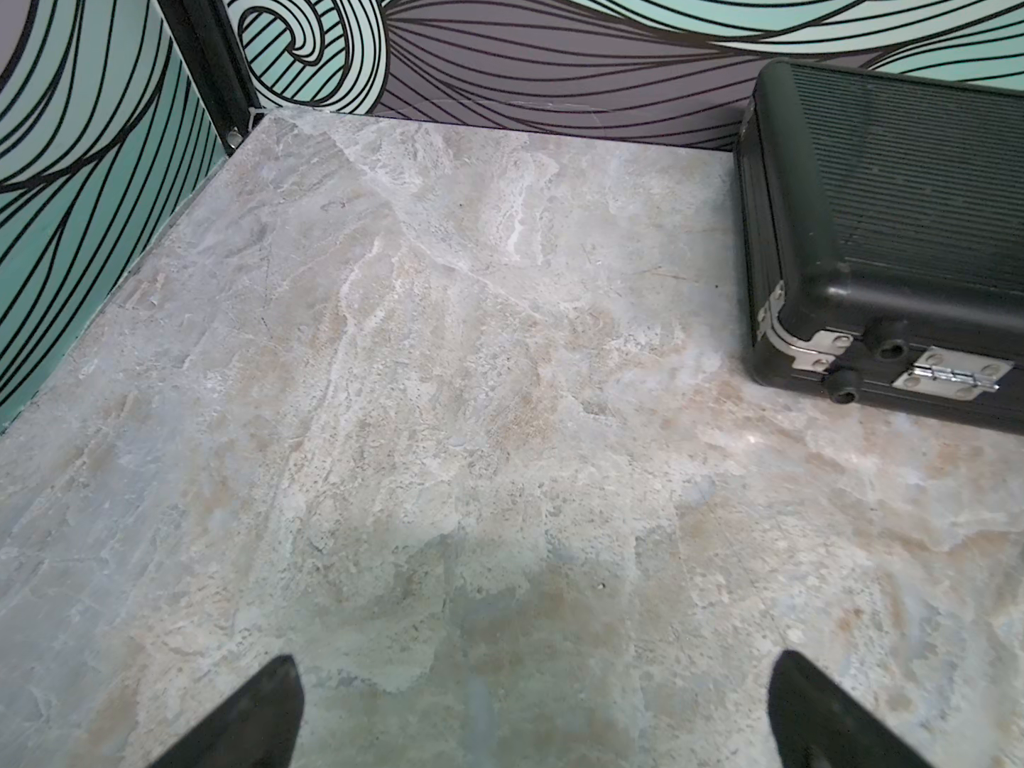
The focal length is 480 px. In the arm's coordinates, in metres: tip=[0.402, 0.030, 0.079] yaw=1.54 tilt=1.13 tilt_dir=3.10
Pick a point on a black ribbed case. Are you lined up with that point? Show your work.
Black ribbed case: pixel (1006, 224)
Going straight down, the gripper lands at: (532, 714)
Error right in the picture ≈ 0.204 m
Error up in the picture ≈ 0.162 m
Picture right, in the arm's axes = (cos(yaw), sin(yaw)) = (cos(1.54), sin(1.54)) = (0.031, 1.000)
Picture up, in the arm's axes = (-sin(yaw), cos(yaw)) = (-1.000, 0.031)
Move = error right * picture right + error up * picture up = 0.204 * (0.031, 1.000) + 0.162 * (-1.000, 0.031) = (-0.156, 0.209) m
Goal = tip + move = (0.402, 0.030) + (-0.156, 0.209) = (0.246, 0.239) m
Length of the move = sqrt((-0.156)^2 + 0.209^2) = 0.261 m
Lined up (within 0.02 m)? 0.261 >= 0.02, so no
